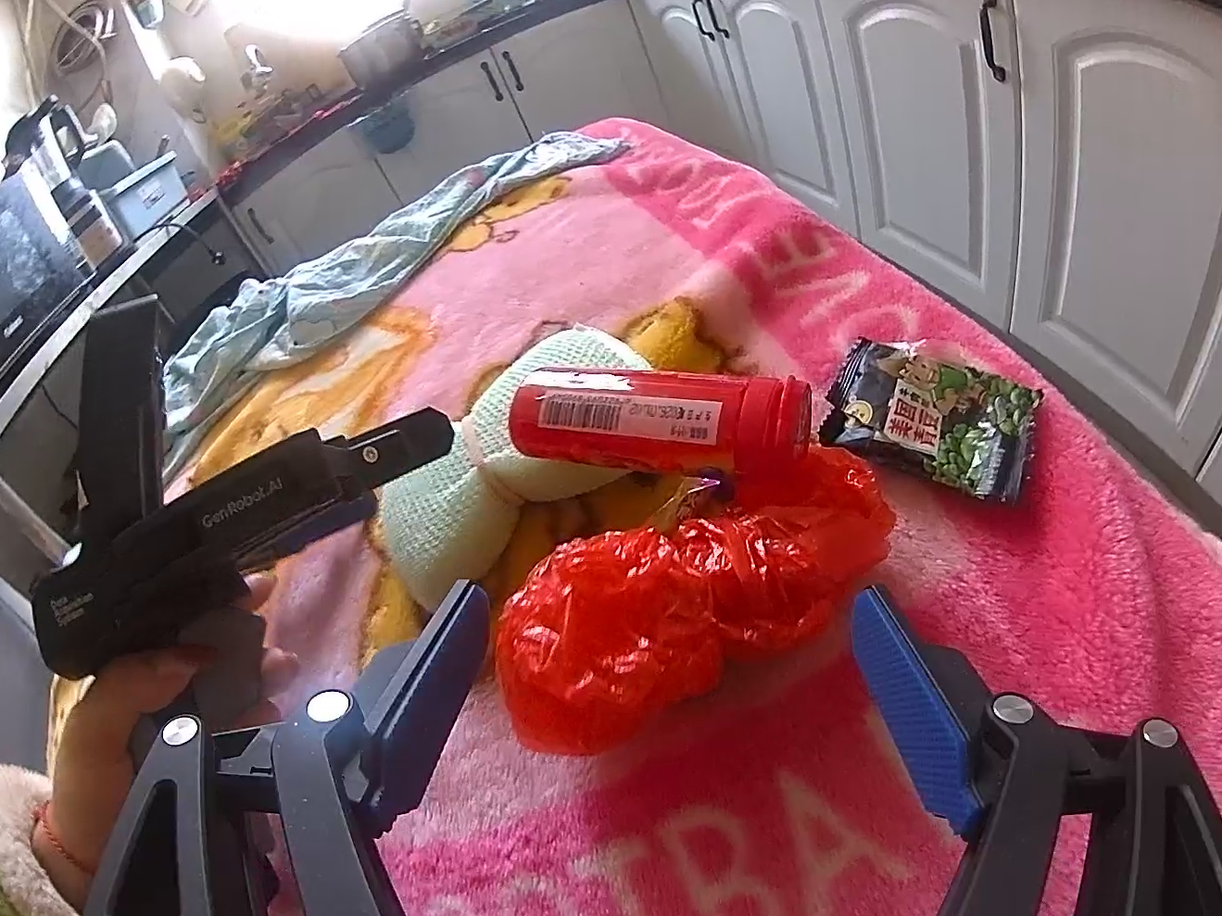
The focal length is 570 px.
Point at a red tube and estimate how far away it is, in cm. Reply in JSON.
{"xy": [585, 416], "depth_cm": 16.6}
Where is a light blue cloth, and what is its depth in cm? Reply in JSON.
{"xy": [276, 323], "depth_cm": 46.5}
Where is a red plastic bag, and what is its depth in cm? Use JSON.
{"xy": [626, 624], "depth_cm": 12.1}
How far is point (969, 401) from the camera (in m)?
0.183
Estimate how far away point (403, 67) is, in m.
1.173
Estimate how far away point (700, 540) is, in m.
0.140
